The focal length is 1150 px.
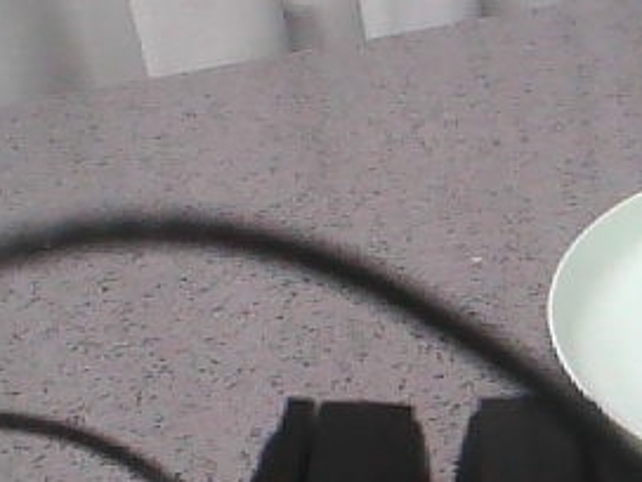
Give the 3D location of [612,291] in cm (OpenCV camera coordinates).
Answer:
(10.5, 1.9, 41.1)

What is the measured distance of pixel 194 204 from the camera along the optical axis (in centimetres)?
54.6

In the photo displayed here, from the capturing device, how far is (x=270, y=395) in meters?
0.41

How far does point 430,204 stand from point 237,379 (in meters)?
0.13

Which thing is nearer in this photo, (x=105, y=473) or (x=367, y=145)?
(x=105, y=473)

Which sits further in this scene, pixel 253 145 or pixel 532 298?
pixel 253 145

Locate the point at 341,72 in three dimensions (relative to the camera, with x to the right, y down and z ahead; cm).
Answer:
(1.1, -9.5, 64.9)

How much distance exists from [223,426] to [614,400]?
13.3 centimetres

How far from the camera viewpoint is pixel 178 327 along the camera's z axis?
1.512 feet

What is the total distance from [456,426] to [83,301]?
18.5 cm

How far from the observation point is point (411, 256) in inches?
18.55

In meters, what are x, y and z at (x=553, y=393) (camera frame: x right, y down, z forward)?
(0.023, 0.015, 0.114)

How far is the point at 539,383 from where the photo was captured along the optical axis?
0.12m

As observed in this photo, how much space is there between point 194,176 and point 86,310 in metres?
0.11

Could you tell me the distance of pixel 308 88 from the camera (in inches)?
25.12

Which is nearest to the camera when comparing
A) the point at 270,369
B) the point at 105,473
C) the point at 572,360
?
the point at 572,360

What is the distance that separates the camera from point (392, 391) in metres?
0.40

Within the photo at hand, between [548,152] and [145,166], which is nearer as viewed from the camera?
[548,152]

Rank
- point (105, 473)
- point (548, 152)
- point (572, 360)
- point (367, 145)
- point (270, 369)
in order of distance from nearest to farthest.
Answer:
1. point (572, 360)
2. point (105, 473)
3. point (270, 369)
4. point (548, 152)
5. point (367, 145)

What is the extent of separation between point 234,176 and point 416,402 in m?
0.21

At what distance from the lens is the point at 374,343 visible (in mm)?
425

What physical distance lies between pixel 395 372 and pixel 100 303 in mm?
142

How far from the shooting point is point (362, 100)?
0.61 meters
